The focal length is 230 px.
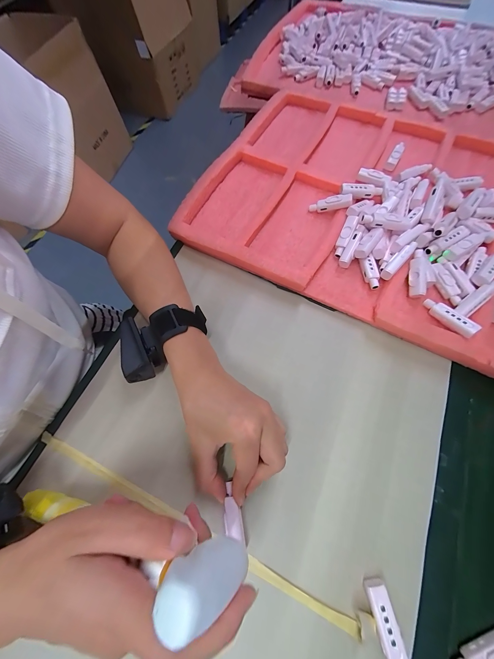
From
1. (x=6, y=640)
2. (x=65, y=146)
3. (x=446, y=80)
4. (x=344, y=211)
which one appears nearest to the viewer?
(x=6, y=640)

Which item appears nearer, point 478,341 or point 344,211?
point 478,341

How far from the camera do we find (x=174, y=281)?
270mm

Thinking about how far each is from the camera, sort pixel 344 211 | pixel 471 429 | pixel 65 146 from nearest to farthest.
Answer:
pixel 65 146
pixel 471 429
pixel 344 211

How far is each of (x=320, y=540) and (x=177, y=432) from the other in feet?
0.557

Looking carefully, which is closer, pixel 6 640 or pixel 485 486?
pixel 6 640

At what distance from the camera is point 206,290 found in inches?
12.07

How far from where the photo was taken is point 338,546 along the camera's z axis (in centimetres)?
21.2

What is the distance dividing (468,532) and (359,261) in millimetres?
291

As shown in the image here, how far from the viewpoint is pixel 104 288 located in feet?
1.566

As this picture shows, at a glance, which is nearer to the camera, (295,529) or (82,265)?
(295,529)

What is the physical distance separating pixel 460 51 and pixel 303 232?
1.913 feet

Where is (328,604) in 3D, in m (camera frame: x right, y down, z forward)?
(0.068, 0.229, 0.194)

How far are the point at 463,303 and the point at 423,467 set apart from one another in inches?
7.18

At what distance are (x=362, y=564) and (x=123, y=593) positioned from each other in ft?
0.647

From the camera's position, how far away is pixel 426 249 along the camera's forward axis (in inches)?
11.17

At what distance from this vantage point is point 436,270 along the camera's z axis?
0.285 meters

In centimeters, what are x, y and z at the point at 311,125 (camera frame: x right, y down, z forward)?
(11.2, -35.4, 40.5)

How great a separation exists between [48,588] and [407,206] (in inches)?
19.33

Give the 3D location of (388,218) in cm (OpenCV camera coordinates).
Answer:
(17.4, -13.7, 28.6)

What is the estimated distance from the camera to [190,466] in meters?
0.239

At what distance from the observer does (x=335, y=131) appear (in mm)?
390

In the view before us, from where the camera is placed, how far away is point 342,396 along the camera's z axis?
0.260 meters
